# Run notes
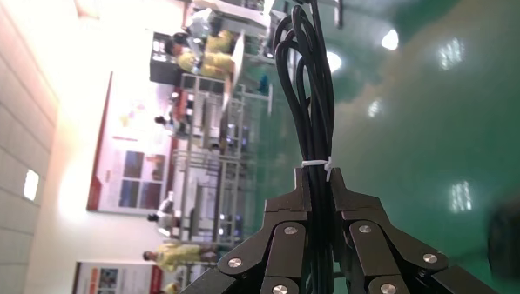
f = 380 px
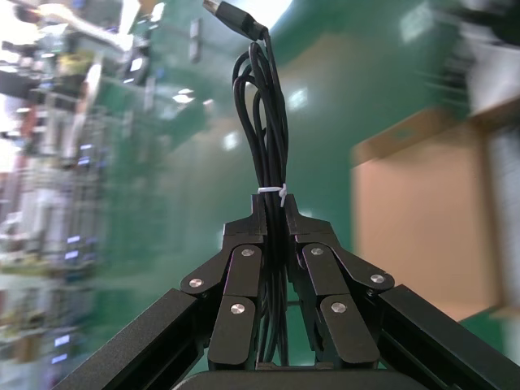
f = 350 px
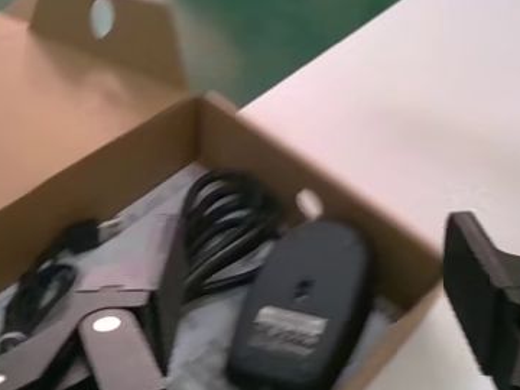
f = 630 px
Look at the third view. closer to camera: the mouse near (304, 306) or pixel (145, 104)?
It looks like the mouse near (304, 306) is nearer.

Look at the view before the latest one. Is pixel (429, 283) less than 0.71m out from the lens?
Yes.

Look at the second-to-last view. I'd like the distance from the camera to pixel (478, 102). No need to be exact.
Maybe 0.5m.

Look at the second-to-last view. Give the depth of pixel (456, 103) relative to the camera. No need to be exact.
It's about 0.5m away.

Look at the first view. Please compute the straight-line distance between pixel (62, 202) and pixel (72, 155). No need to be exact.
Straight line: 0.8m.

